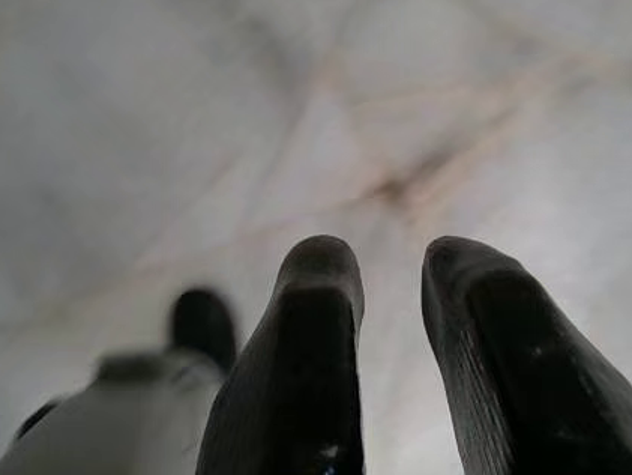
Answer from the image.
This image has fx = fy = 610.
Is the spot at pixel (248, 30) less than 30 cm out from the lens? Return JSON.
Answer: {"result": false}
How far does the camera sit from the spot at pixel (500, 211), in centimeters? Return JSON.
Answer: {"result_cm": 66.4}
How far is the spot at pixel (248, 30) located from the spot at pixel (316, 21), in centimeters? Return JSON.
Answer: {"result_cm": 7.5}
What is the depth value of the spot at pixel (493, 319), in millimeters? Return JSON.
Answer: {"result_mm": 68}
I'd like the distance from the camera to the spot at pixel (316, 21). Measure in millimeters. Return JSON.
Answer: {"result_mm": 658}
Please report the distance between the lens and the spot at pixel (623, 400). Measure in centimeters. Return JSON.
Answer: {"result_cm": 6.3}
